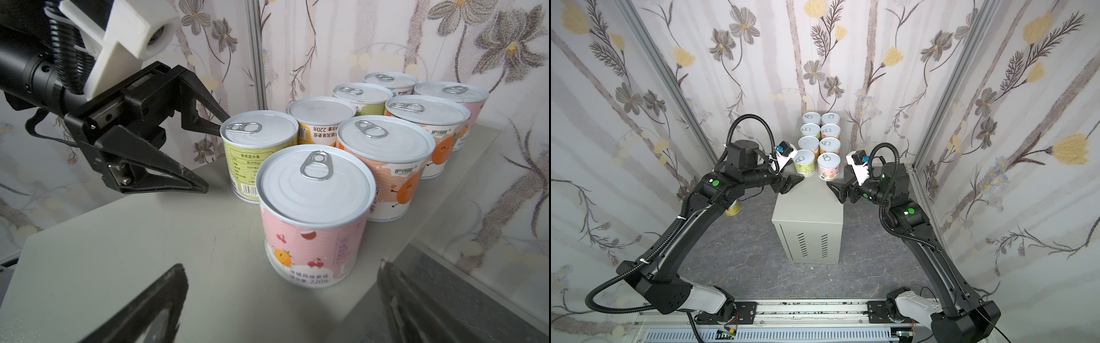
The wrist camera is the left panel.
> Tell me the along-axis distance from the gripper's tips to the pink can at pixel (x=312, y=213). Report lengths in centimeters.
Around 2.2 centimeters
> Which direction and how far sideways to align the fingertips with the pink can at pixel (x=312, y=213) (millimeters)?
Right: 18 millimeters
